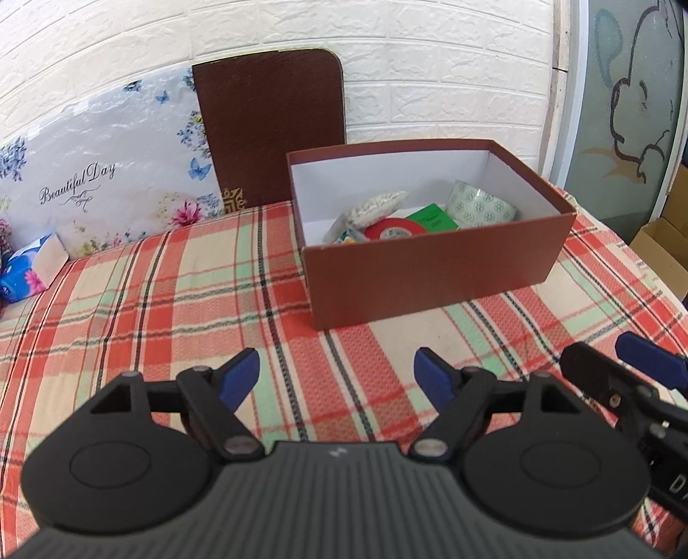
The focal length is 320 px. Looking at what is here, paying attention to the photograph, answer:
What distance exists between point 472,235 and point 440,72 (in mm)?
378

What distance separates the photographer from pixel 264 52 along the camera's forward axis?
35.5 centimetres

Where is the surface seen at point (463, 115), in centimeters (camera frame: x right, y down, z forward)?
(23.7, -29.6, 50.3)

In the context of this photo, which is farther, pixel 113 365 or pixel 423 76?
pixel 423 76

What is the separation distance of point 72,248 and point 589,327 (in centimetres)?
77.2

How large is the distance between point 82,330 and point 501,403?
428 mm

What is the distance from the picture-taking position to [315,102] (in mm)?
417

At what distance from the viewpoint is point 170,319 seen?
0.318 metres

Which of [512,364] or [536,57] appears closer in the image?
[512,364]

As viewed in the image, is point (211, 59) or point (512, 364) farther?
point (211, 59)

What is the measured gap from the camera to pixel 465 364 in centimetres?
25.8

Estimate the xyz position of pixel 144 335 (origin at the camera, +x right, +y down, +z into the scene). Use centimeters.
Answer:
(-20.7, 6.4, 30.0)

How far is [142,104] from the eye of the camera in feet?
1.125

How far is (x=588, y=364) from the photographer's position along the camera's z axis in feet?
0.306

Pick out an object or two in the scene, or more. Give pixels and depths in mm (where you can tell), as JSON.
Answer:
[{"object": "cardboard carton", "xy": [662, 241]}, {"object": "blue tissue pack", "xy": [30, 271]}, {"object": "floral board", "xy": [108, 181], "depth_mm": 389}, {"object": "brown lid", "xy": [271, 129], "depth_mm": 425}, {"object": "brown open box", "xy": [430, 275], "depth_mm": 272}, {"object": "clear patterned tape roll", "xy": [480, 207]}]

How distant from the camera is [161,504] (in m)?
0.039

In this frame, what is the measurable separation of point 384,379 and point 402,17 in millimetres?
506

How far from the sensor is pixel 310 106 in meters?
0.418
